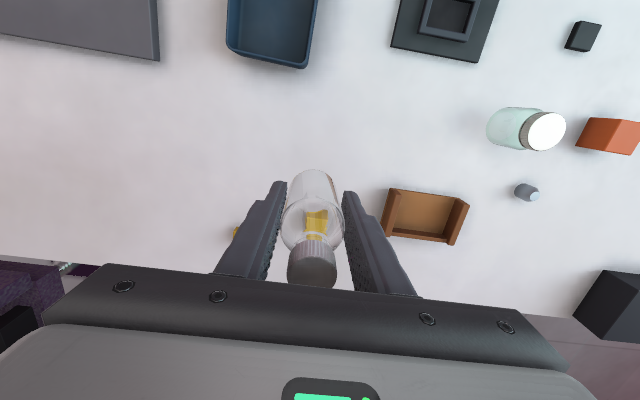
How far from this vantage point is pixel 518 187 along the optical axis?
16.78 inches

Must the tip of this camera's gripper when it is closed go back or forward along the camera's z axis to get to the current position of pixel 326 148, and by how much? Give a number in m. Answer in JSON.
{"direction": "forward", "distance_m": 0.191}

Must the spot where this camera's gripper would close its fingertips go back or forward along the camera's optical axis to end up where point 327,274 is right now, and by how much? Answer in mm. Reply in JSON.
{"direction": "back", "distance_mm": 80}

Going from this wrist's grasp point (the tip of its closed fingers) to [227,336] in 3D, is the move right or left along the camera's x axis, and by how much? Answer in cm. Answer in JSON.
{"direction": "left", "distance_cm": 1.7}

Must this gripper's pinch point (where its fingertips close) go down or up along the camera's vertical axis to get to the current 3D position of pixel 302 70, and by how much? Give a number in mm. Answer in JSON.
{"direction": "up", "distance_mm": 182}

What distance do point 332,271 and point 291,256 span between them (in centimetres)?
2.3

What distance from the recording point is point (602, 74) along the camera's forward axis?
36.9cm

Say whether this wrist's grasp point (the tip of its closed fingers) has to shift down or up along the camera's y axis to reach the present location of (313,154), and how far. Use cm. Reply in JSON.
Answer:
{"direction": "up", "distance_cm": 7.2}

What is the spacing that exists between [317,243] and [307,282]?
0.020 metres

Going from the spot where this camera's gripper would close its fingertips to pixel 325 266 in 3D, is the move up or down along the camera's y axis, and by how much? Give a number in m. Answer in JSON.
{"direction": "down", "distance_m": 0.033}

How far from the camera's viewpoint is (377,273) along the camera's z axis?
0.108m

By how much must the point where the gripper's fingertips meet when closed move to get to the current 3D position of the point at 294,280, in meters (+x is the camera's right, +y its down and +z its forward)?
(-0.008, 0.041, -0.080)

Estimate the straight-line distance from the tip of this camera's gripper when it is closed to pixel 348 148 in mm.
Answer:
214

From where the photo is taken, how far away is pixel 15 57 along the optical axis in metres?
0.345

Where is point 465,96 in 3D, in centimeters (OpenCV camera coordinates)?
(21.5, -15.3, 37.6)

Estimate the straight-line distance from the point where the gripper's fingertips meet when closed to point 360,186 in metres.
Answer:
0.228

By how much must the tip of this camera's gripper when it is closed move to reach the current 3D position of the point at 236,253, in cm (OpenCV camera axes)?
(-2.9, 2.2, -10.4)

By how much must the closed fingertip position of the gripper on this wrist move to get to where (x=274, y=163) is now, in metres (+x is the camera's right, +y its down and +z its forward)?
(-0.068, -0.058, 0.198)

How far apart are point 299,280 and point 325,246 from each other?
22 millimetres

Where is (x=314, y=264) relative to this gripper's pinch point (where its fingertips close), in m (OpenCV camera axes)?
(0.002, 0.032, -0.083)
